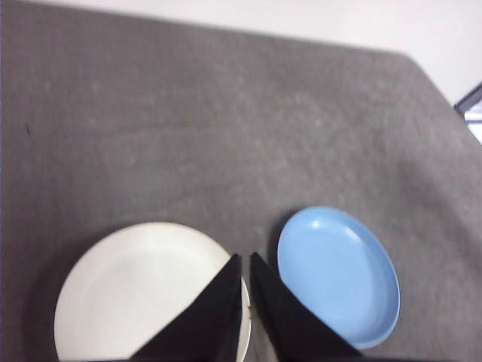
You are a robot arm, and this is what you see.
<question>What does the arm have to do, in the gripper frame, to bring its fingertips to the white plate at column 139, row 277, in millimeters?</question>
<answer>The gripper should go 125 millimeters to the left, 173 millimeters down and 230 millimeters forward.</answer>
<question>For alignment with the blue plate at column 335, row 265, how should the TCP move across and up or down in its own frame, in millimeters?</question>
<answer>In the gripper's frame, pointing the fingers straight at the blue plate at column 335, row 265 calls for a shift of 130 millimeters to the right and 222 millimeters down.</answer>
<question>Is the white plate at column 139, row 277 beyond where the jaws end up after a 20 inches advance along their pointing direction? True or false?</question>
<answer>false</answer>
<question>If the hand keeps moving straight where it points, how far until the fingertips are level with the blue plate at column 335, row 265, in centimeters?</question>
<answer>That'd be 32.5 centimeters.</answer>
